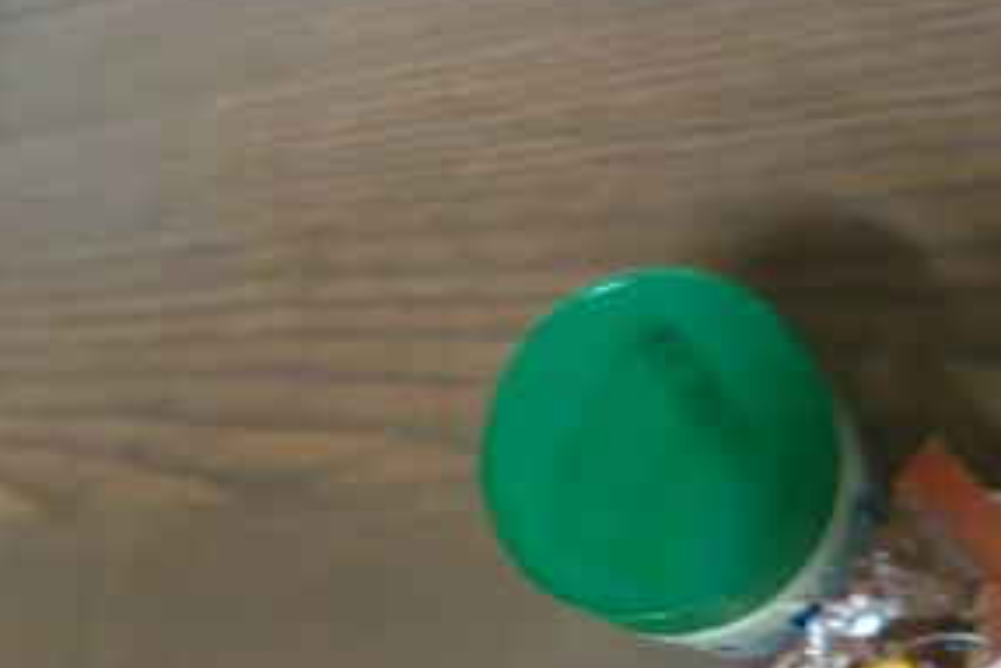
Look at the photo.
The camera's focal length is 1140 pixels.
### How much jaw opening does the green-lidded jar seen at 673,459 require? (in centimetres) Format: JSON
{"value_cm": 7.7}

